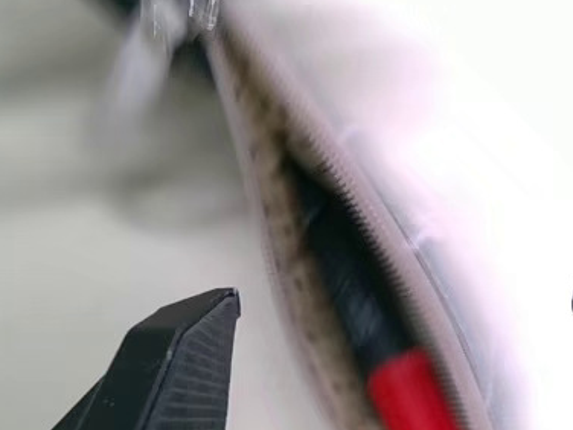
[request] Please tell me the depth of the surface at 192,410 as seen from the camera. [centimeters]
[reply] ~7.6 centimeters
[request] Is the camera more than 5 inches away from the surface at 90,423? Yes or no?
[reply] no
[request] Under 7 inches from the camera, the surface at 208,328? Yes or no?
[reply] yes
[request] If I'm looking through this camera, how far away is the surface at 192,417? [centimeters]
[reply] ~7.6 centimeters
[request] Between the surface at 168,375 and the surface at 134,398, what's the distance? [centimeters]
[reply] ~0.5 centimeters
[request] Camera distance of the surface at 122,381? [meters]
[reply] ~0.069 meters
